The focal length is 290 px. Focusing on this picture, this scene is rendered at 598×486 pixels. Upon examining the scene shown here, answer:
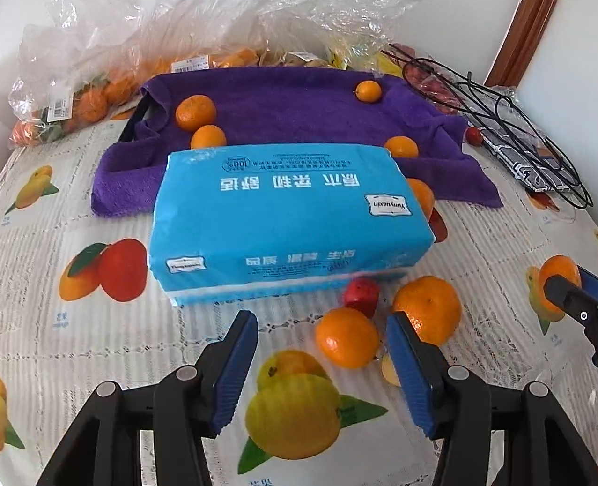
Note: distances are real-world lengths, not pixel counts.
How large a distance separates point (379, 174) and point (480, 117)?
12.09 inches

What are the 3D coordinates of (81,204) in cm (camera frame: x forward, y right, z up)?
(20.8, -20.2, 3.5)

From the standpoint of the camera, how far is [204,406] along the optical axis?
0.224 feet

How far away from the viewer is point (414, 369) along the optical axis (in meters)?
0.078

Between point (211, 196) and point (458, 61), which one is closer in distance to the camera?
point (211, 196)

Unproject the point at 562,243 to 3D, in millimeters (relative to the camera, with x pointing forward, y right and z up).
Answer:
(241, 320, 0)

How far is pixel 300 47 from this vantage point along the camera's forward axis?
35.5 centimetres

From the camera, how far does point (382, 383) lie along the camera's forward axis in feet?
0.492

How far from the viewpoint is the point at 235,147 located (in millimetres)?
172

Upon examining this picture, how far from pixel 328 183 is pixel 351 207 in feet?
0.067

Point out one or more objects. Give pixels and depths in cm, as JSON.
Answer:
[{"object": "tissue pack", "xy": [279, 218], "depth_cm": 14.2}, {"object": "small mandarin", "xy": [347, 336], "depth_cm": 14.4}]

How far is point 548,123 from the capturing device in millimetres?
413

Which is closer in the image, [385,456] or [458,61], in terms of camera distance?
[385,456]

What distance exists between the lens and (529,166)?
0.293m

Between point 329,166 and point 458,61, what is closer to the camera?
point 329,166

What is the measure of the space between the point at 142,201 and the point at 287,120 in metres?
0.182

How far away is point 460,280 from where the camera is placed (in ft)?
0.659

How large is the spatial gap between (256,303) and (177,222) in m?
0.072
